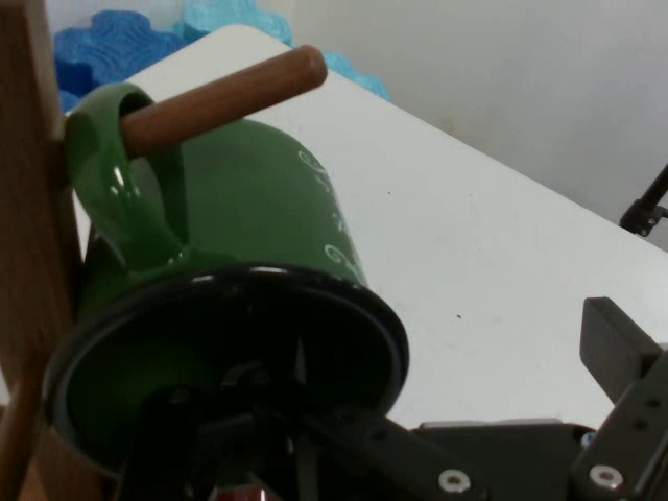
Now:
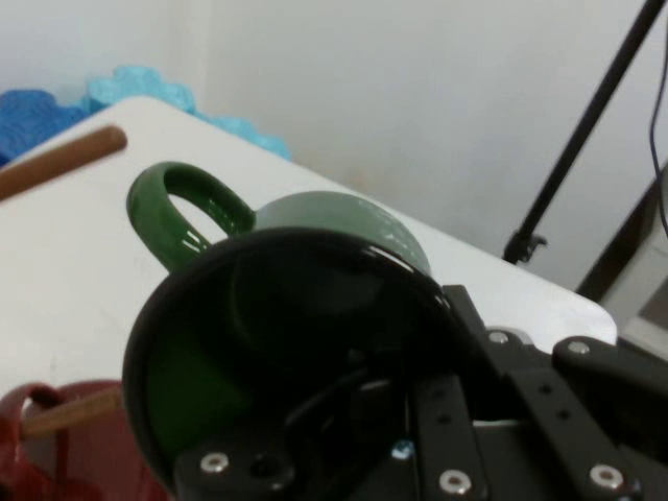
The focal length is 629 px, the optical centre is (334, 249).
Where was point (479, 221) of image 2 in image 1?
[581, 183]
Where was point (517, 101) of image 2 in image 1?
[644, 52]
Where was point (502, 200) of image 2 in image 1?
[611, 162]
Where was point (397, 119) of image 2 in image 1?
[502, 64]
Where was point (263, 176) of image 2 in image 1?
[366, 121]
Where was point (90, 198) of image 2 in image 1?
hidden
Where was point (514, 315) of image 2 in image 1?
[642, 296]
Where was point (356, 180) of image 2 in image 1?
[447, 129]
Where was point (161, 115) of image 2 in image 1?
[259, 46]
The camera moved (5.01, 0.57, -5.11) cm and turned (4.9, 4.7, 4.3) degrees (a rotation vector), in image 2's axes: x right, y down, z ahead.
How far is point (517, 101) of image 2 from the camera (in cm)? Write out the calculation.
Match in image 1: (644, 52)
Lens distortion: small
Corrected for the turn = (644, 52) rotated by (-4.9, -4.7, -4.3) degrees = (563, 96)
Parallax in x = 563 − 517 = 46 px
Pixels from centre = 563 − 334 = 229 px
Depth = (focal length × move right − pixels from centre × move ahead) / parallax = (629 × 5.01 − 229 × (-5.11)) / 46 = (3151.29 − (-1170.19)) / 46 = 4321.48 / 46 = 93.9 cm
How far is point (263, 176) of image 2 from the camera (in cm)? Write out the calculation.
Match in image 1: (366, 121)
Lens distortion: small
Corrected for the turn = (366, 121) rotated by (-4.9, -4.7, -4.3) degrees = (307, 176)
Parallax in x = 307 − 263 = 44 px
Pixels from centre = 307 − 334 = -27 px
Depth = (focal length × move right − pixels from centre × move ahead) / parallax = (629 × 5.01 − (-27) × (-5.11)) / 44 = (3151.29 − 137.97) / 44 = 3013.32 / 44 = 68.5 cm
